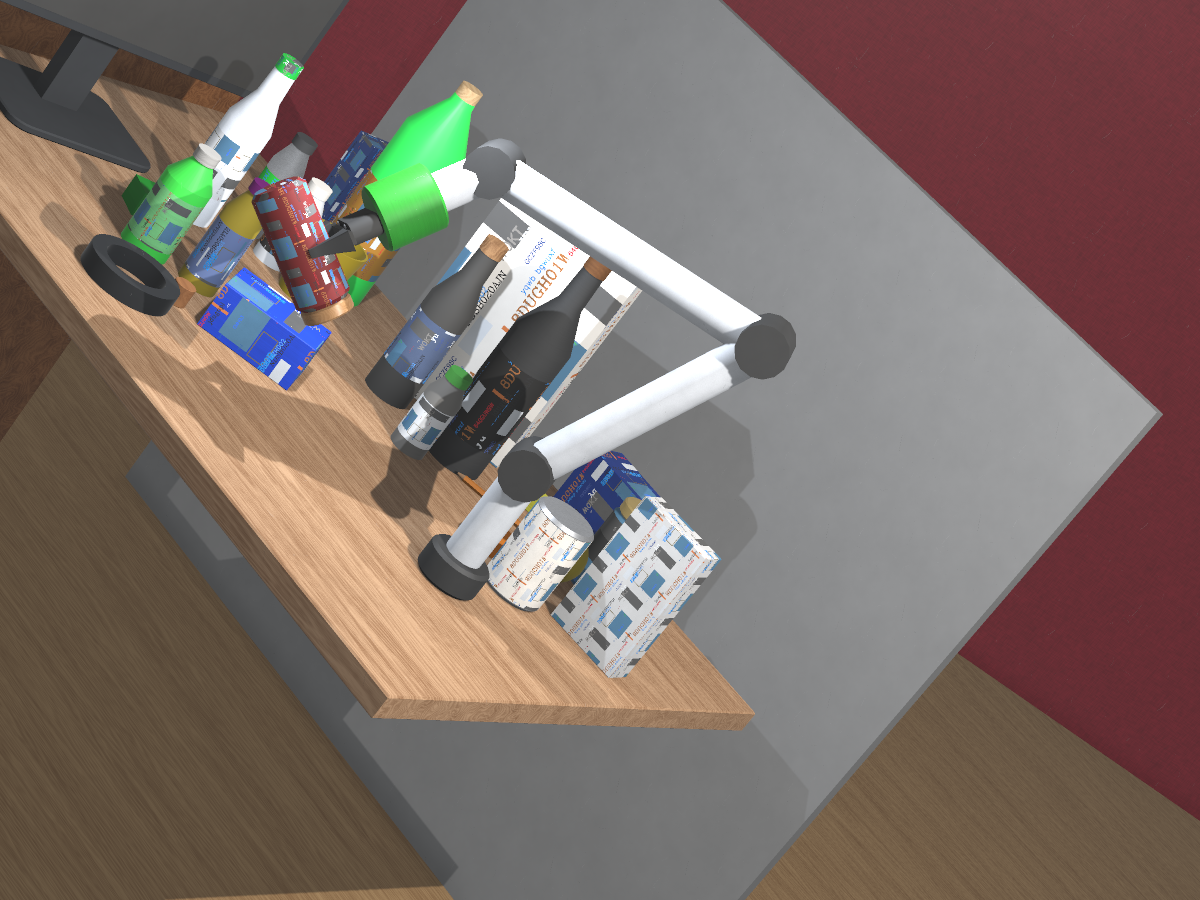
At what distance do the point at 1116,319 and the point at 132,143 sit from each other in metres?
3.018

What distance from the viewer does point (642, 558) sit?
117.71 inches

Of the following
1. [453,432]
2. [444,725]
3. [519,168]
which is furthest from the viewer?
[444,725]

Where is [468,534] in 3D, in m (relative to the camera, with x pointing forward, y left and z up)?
(2.900, 0.138, -0.089)

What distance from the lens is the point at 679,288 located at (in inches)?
111.26

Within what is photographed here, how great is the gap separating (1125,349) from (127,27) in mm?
3133

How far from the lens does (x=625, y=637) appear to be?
2996mm

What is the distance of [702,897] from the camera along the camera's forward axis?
358.2 centimetres

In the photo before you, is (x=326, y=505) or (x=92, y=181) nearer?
(x=326, y=505)

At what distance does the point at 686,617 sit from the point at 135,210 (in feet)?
3.034

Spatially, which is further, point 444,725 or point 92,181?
point 444,725

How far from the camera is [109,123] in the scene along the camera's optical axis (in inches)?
133.74

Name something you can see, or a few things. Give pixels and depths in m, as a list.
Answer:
- bottle (223,243): 3.132 m

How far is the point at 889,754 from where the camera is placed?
537.2 centimetres

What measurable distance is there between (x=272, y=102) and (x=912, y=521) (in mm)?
949

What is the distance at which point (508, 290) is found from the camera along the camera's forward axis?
3271 mm

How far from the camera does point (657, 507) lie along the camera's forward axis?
298.6 cm

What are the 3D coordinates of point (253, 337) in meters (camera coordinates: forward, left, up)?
(3.072, 0.386, 0.125)
